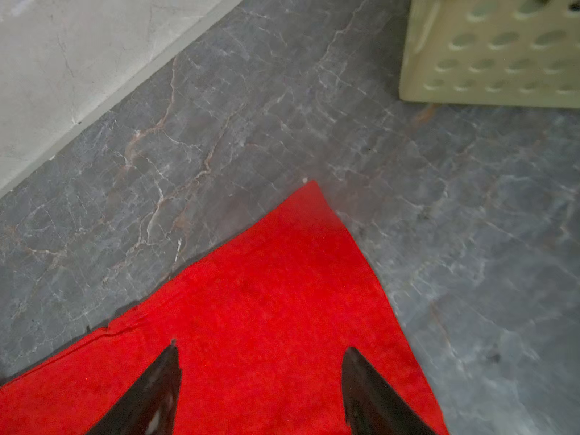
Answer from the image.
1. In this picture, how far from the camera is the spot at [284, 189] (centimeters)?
That's 18.2 centimeters.
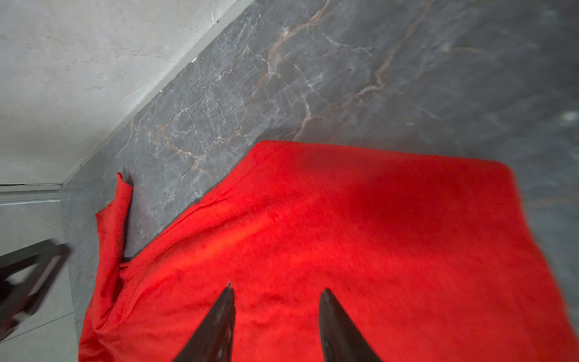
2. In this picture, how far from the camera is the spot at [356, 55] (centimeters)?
That's 13.1 centimeters.
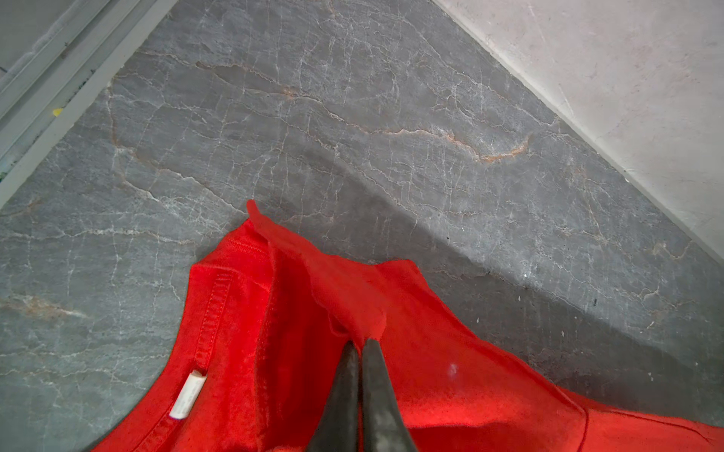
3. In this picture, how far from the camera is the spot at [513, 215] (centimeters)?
That's 27.9 centimeters.
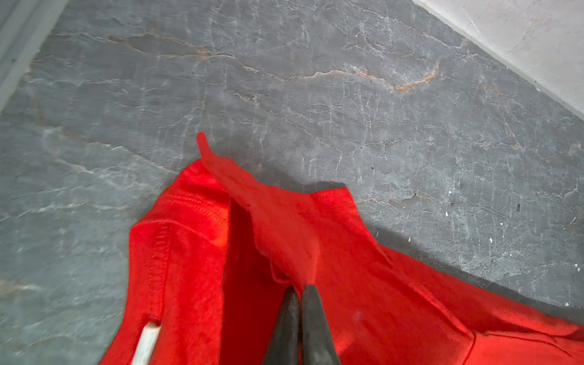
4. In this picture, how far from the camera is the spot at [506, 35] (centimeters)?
That's 30.1 centimeters.
